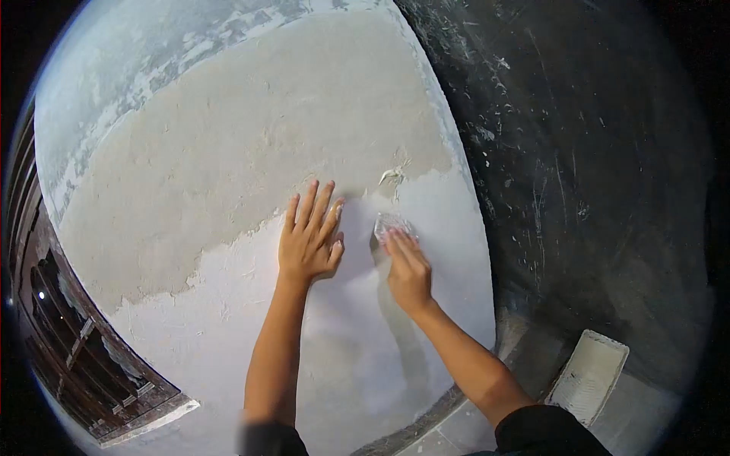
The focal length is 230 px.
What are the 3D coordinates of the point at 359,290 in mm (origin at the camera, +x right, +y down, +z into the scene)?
(-10, 115, 462)

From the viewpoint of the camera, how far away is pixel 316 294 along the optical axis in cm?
42.7

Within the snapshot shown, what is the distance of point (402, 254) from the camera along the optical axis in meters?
0.378

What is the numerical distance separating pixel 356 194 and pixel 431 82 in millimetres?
311

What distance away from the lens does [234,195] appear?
32.2cm

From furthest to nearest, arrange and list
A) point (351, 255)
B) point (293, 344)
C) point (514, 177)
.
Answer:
point (514, 177) > point (351, 255) > point (293, 344)

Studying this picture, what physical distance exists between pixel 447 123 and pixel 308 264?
0.419m

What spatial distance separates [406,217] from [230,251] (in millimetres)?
338

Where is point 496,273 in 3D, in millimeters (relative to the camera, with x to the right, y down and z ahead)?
(729, 220, 1132)

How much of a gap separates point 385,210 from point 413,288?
0.163 metres

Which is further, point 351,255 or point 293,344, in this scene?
point 351,255

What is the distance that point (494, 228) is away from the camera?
0.835 metres

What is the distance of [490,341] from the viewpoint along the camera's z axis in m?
0.827

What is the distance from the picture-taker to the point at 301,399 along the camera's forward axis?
47.5cm

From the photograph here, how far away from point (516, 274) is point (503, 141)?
71.1 centimetres

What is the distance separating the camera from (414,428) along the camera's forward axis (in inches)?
32.06

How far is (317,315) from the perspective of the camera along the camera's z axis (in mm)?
435

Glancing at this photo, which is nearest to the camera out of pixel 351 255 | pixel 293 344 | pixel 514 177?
pixel 293 344

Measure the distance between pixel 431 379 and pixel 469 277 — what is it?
414 mm

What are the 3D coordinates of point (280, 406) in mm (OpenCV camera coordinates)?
(-104, 214, 216)

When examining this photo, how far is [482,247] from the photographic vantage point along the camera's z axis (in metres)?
0.615

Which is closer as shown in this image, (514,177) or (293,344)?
(293,344)
